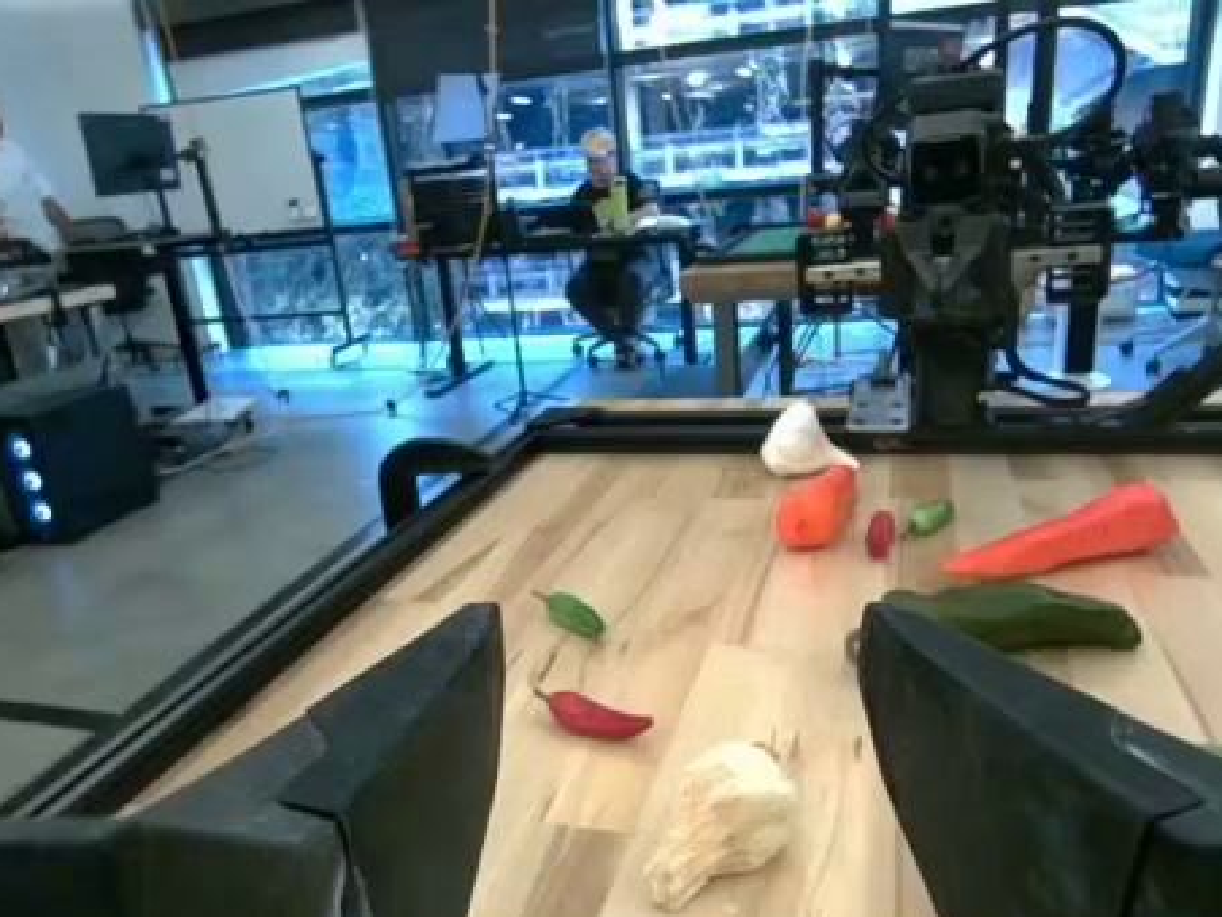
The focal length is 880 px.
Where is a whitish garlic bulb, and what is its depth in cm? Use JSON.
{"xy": [734, 812], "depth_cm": 30.6}
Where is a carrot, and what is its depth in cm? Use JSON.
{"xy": [1123, 523], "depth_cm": 50.0}
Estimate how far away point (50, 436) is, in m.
3.029
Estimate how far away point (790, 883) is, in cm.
31.1
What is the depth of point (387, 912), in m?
0.068
